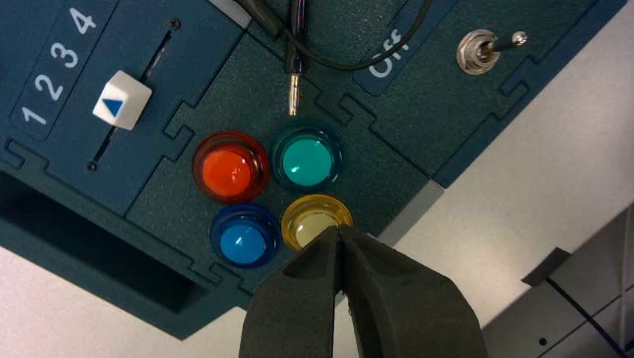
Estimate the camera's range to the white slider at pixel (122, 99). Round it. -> 12 centimetres.
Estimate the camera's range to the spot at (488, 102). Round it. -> 14 centimetres.
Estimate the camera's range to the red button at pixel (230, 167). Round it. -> 14 centimetres.
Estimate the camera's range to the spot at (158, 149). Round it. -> 14 centimetres.
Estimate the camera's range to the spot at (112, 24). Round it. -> 13 centimetres.
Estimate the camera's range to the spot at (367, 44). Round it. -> 13 centimetres.
